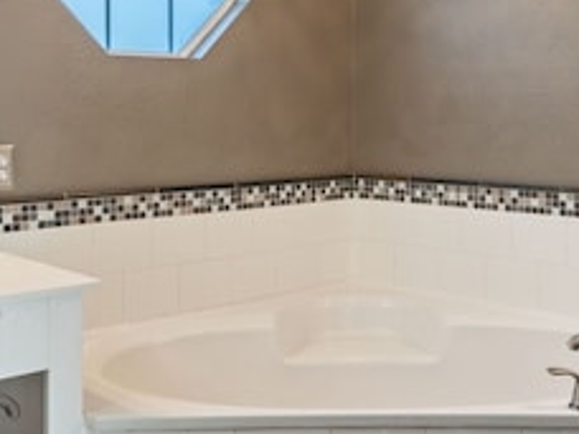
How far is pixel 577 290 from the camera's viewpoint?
2744 millimetres

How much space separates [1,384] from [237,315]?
857mm

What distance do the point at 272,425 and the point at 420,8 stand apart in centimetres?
176

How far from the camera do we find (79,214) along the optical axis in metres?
2.66

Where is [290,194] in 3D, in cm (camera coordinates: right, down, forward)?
(1, -9, 323)

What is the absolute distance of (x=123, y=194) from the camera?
277 centimetres

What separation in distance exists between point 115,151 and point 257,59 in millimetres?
651

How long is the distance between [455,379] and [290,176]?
933mm

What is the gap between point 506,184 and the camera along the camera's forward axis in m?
2.94

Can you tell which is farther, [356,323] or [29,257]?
[356,323]

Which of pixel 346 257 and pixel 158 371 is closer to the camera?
pixel 158 371

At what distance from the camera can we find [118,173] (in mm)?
2767

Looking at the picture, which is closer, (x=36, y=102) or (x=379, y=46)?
(x=36, y=102)

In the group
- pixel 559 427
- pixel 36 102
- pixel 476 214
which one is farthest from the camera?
pixel 476 214

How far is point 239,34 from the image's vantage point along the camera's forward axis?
3033 millimetres

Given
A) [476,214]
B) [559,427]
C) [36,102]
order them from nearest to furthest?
[559,427] → [36,102] → [476,214]

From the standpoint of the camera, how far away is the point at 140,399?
2139 mm

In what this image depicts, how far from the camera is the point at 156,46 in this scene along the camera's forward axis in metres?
2.94

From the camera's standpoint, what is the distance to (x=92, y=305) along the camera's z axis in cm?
271

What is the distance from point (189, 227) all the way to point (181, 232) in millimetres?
35

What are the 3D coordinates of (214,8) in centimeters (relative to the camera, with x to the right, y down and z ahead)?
(-27, -75, 306)

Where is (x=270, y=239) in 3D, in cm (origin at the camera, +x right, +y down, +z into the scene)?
(-6, 7, 315)

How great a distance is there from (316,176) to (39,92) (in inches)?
45.2
